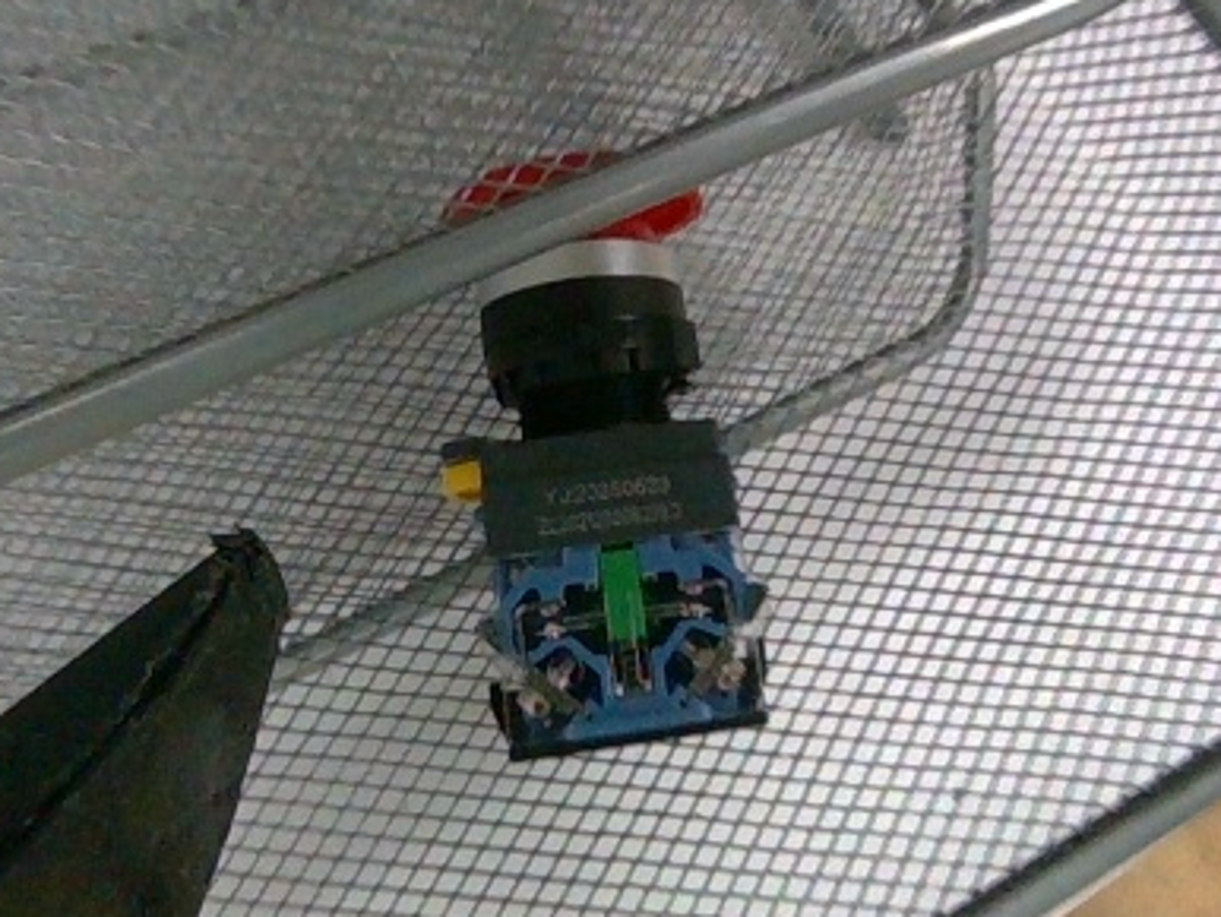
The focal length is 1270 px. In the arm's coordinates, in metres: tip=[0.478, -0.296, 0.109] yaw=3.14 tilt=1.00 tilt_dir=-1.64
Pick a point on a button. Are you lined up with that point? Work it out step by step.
Button: at (602, 554)
Where the gripper would land if lowered straight down: (662, 690)
Gap right in the picture ≈ -0.008 m
Gap up in the picture ≈ 0.016 m
Picture right, in the arm's axes = (cos(yaw), sin(yaw)) = (cos(3.14), sin(3.14)) = (-1.000, 0.002)
Picture up, in the arm's axes = (-sin(yaw), cos(yaw)) = (-0.002, -1.000)
Move = gap right × picture right + gap up × picture up = -0.008 × (-1.000, 0.002) + 0.016 × (-0.002, -1.000) = (0.008, -0.016) m
Goal = tip + move = (0.478, -0.296) + (0.008, -0.016) = (0.486, -0.312) m
Distance to move = √(0.008² + (-0.016)²) = 0.018 m
Lined up (within 0.02 m)? 0.018 < 0.02, so yes
